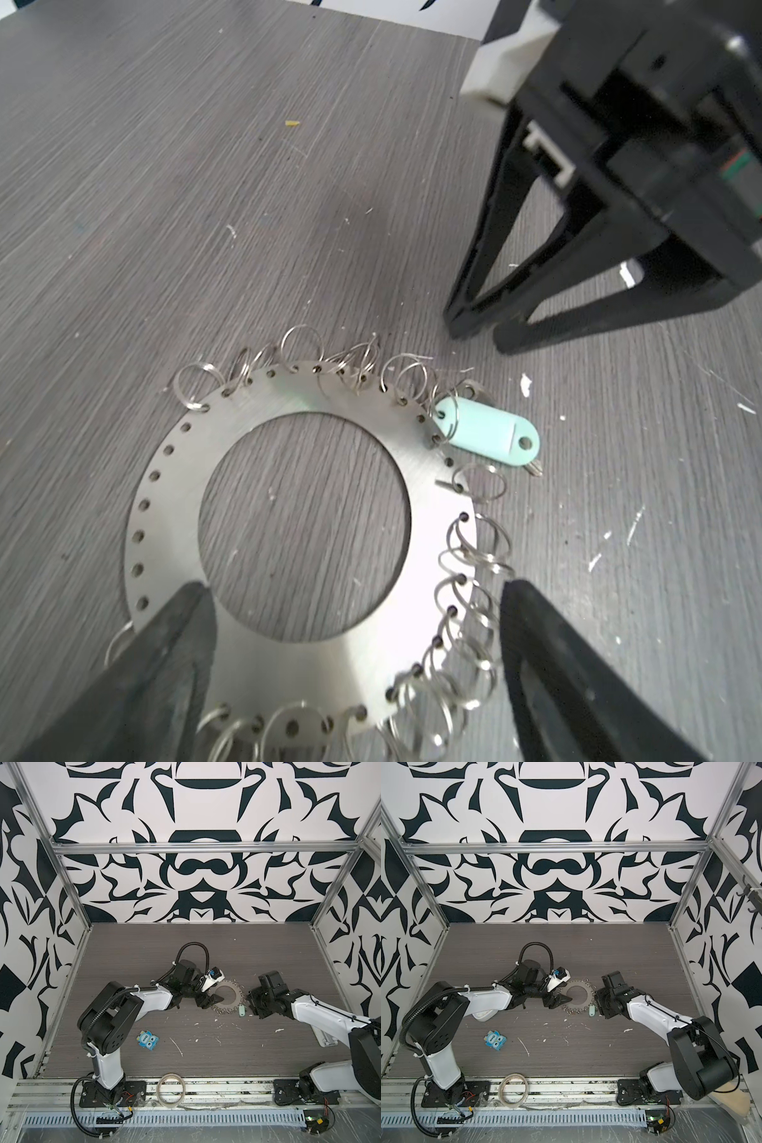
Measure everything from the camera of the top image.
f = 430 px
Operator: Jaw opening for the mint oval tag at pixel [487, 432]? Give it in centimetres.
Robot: It measures about 2.2 centimetres.
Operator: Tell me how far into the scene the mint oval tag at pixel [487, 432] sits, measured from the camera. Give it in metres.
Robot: Its depth is about 0.192 metres.
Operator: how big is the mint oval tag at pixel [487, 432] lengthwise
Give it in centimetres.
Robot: I make the mint oval tag at pixel [487, 432] about 4.9 centimetres.
